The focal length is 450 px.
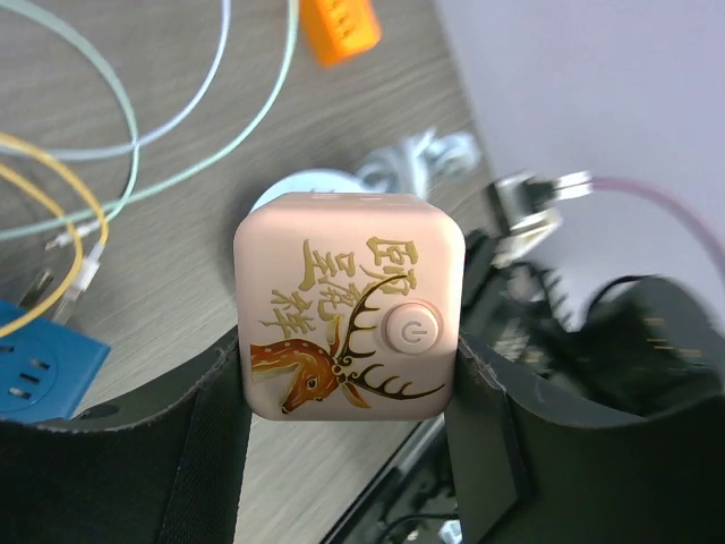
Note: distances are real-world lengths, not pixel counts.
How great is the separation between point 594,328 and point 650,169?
32.0cm

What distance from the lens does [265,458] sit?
0.315 metres

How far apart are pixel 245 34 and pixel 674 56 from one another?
0.392 m

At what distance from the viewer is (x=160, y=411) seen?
74 mm

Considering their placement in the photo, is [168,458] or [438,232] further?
[438,232]

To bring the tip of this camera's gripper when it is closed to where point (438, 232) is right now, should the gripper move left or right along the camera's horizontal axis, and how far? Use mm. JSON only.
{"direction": "right", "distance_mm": 22}

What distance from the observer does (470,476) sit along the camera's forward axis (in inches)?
4.25

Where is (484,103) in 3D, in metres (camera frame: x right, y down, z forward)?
(0.143, -0.203, 0.526)

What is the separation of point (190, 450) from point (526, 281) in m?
0.551

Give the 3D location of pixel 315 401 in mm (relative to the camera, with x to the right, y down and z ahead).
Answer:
(-12, 32, 113)

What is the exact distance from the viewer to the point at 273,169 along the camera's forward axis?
0.330 meters

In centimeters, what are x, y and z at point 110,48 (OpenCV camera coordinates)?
(-15.0, -13.4, 26.0)

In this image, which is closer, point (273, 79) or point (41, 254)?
point (41, 254)

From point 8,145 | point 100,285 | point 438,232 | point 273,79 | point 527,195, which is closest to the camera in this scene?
point 438,232

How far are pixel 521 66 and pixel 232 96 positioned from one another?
35.3 centimetres

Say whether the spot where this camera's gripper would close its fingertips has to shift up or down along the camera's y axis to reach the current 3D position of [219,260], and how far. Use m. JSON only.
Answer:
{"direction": "up", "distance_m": 0.028}

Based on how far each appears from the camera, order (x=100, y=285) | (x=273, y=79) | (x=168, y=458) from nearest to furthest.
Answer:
(x=168, y=458)
(x=100, y=285)
(x=273, y=79)

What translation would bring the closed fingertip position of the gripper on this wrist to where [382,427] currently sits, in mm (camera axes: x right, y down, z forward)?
(20, 117, 244)

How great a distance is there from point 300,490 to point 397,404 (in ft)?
0.853

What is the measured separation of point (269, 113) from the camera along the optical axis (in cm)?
32.9

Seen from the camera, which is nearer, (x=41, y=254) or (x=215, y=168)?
(x=41, y=254)

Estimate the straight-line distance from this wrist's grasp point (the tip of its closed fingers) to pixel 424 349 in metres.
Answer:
0.042

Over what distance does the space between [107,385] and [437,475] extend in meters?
0.302

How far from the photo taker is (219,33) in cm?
30.5

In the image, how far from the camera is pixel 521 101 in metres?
0.525

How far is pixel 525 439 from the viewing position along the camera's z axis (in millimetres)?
75

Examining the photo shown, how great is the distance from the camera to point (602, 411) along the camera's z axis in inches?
2.90
